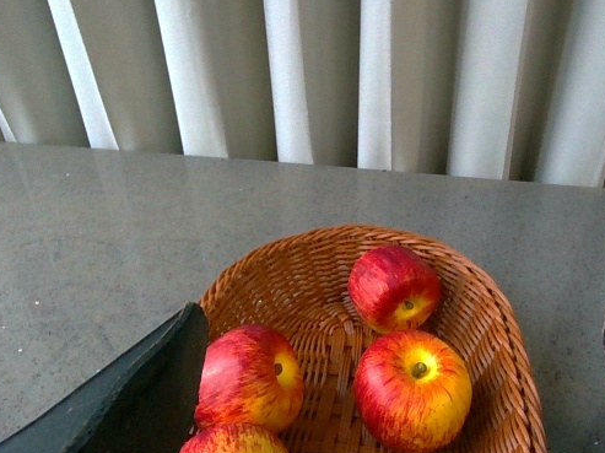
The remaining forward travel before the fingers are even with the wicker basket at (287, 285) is 26.5 centimeters.
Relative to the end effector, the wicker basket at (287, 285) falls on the left.
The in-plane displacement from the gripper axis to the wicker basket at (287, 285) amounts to 6.8 centimeters to the left and 19.6 centimeters down.
